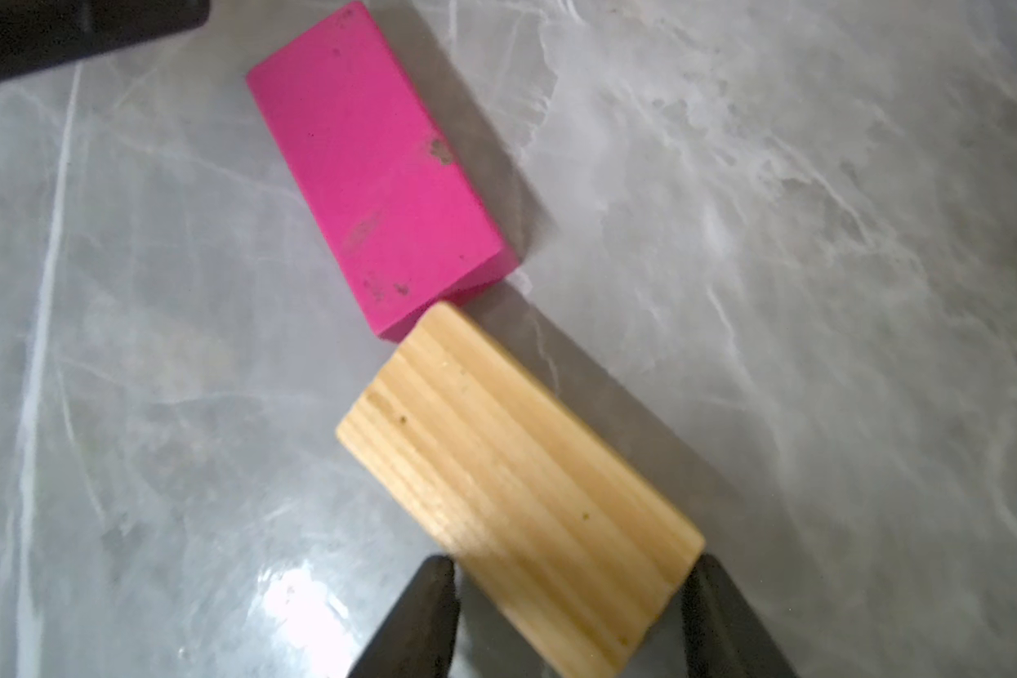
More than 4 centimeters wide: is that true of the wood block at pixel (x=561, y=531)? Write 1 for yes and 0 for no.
0
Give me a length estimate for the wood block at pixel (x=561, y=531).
5.9 centimeters
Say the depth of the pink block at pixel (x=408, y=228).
10.2 centimeters
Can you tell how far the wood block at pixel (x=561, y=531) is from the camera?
8.9 centimeters
